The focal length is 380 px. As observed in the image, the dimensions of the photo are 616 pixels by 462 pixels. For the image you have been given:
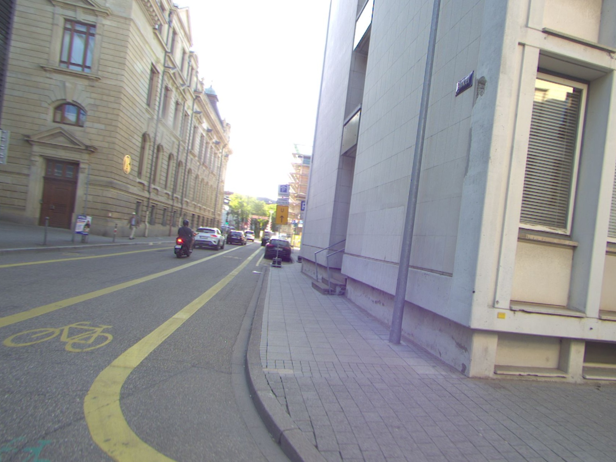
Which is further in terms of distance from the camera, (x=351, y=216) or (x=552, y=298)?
(x=351, y=216)

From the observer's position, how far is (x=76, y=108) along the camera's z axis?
82.4 ft

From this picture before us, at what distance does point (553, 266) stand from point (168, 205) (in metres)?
36.2

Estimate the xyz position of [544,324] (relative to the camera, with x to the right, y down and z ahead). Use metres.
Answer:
(2.85, 1.08, 4.39)

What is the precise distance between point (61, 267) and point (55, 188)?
54.8ft

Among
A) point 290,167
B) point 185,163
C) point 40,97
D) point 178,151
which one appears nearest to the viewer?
point 40,97

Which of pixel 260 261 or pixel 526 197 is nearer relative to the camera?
pixel 526 197

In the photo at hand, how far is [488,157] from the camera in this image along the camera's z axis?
430 cm

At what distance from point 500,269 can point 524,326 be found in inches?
28.4

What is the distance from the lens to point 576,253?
15.6 ft

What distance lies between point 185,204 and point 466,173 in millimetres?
42631

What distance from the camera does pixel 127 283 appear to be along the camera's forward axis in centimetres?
891

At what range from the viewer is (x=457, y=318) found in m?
4.50

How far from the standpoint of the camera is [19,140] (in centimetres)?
2342

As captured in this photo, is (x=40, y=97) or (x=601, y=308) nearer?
(x=601, y=308)

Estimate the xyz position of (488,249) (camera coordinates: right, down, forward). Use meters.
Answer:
(2.09, 0.21, 4.27)

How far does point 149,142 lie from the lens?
1198 inches

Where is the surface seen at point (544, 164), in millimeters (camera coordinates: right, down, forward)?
(3047, -824, 4745)

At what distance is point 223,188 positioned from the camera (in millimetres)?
66790

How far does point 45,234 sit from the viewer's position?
61.7 feet

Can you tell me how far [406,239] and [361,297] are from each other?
3258mm

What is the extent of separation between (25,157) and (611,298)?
28223mm

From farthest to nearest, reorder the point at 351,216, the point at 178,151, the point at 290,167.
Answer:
the point at 290,167 → the point at 178,151 → the point at 351,216
